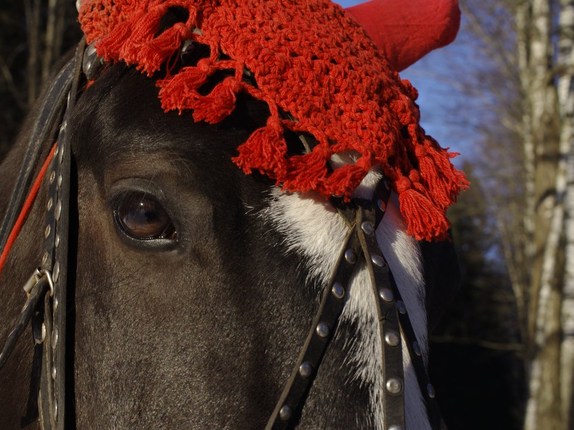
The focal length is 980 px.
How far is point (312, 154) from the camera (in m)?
0.659
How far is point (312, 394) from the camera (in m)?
0.617
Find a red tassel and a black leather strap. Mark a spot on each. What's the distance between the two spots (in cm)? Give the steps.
Red tassel: at (264, 150), depth ≈ 64.4 cm
Black leather strap: at (4, 355), depth ≈ 68.6 cm
Offset in the image plane ≈ 22.8 cm
Depth offset = 68.6 - 64.4 = 4.2 cm
Straight-line distance = sqrt(offset in the image plane^2 + depth offset^2) = sqrt(22.8^2 + 4.2^2) = 23.2 cm
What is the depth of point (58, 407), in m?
0.665
